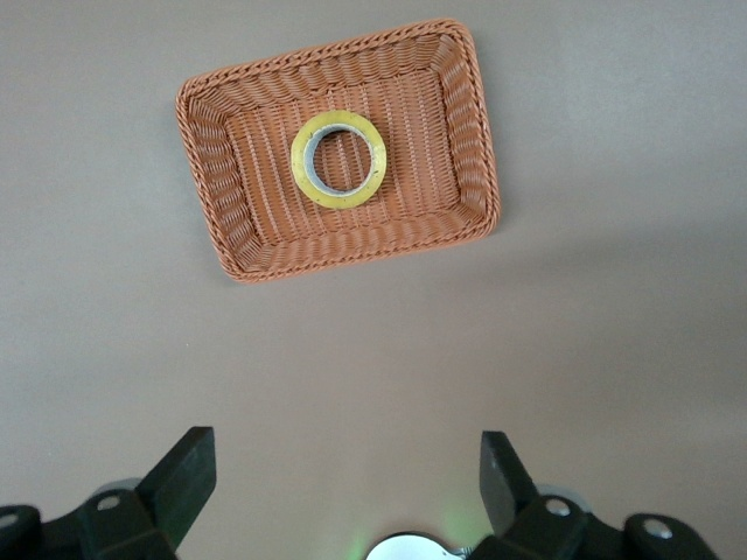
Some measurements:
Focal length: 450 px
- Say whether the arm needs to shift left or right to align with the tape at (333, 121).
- left
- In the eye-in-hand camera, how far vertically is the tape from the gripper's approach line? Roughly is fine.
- up by 0.22 metres
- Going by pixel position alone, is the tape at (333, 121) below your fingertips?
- no
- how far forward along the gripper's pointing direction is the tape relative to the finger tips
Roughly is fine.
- approximately 0.37 metres
